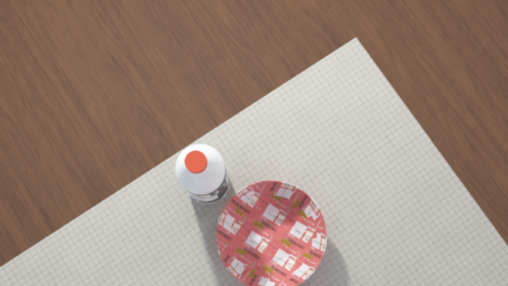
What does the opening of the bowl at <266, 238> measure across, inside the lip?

16.3 cm.

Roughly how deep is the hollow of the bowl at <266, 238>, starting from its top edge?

5.2 cm.

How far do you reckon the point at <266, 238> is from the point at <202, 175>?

20.7 cm.

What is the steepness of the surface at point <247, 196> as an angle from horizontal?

53 degrees.

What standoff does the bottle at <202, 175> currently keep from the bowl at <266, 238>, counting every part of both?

1.6 cm.

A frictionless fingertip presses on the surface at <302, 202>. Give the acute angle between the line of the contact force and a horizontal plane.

37 degrees.

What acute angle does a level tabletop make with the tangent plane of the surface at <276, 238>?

0 degrees.

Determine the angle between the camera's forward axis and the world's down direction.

11 degrees.

